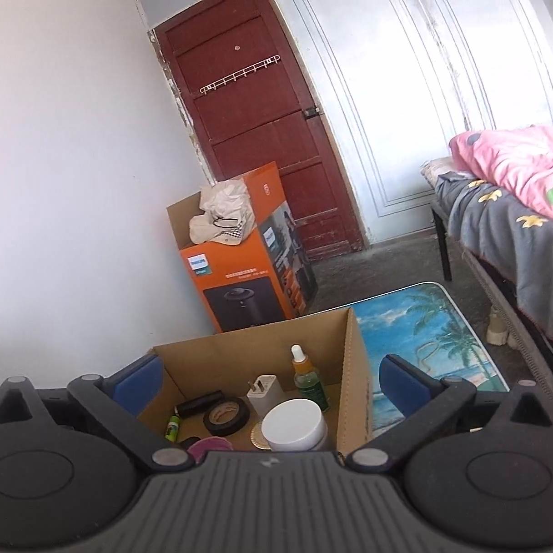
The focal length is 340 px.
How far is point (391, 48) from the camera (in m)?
1.54
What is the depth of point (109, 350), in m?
1.12
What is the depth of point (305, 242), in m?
2.18
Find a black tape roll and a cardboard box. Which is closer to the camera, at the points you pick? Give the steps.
Black tape roll: at (228, 415), depth ≈ 44.0 cm
Cardboard box: at (256, 282), depth ≈ 146.0 cm
Depths: 44.0 < 146.0
Answer: black tape roll
